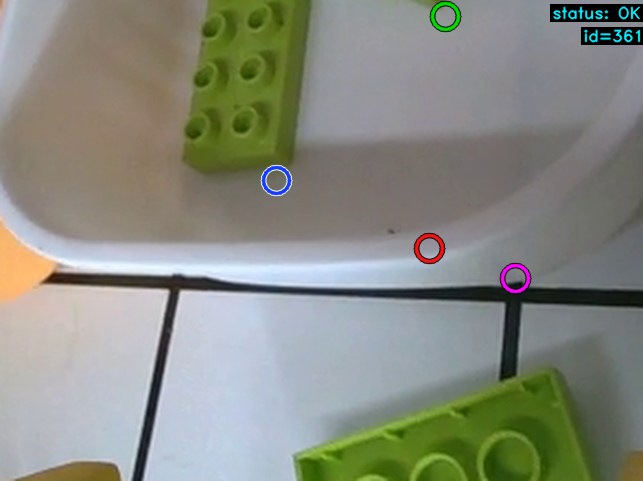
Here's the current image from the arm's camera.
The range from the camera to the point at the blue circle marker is 9.4 inches.
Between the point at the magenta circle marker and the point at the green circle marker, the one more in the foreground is the point at the magenta circle marker.
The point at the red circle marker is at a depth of 5.6 inches.
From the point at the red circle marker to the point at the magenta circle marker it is 2.3 inches.
